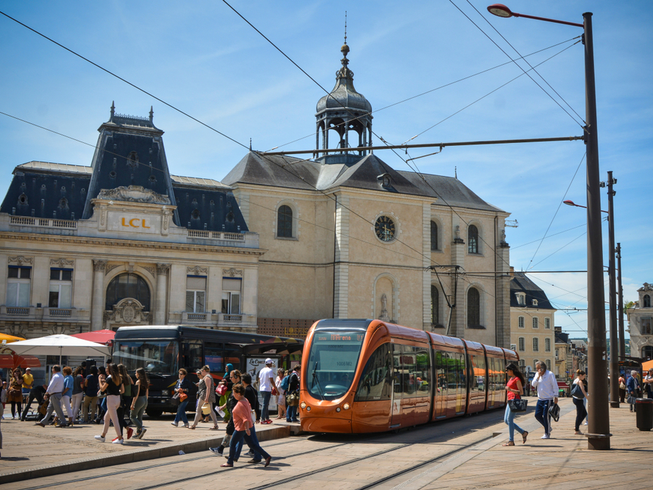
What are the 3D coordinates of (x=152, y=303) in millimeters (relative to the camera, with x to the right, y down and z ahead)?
(-9565, 3203, 42178)

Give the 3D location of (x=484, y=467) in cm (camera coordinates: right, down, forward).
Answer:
(247, 349, 1193)

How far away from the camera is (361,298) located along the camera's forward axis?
49904 mm

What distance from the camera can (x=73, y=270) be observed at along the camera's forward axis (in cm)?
4056

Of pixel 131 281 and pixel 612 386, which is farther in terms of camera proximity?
pixel 131 281

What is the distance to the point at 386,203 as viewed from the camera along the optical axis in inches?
2047

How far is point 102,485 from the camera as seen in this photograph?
10.2 m

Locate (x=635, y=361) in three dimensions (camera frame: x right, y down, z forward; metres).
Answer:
(19.25, 7.24, 47.13)

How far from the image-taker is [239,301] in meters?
44.3

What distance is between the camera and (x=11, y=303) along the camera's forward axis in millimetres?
39200

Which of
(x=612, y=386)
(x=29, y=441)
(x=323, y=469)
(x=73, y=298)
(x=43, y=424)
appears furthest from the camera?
(x=73, y=298)

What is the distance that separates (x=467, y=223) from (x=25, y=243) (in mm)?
33985

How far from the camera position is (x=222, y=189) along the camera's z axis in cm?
4740

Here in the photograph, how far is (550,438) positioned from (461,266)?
41.7 m

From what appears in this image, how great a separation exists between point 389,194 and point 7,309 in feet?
82.2

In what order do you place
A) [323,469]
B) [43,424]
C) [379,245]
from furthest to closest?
[379,245] > [43,424] > [323,469]

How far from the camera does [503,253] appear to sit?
61441 millimetres

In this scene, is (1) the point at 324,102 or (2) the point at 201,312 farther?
(1) the point at 324,102

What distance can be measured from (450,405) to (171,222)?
2386 centimetres

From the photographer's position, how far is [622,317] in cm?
3150

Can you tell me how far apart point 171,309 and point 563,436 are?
2858 centimetres

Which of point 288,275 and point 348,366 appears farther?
point 288,275

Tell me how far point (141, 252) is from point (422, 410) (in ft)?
83.1
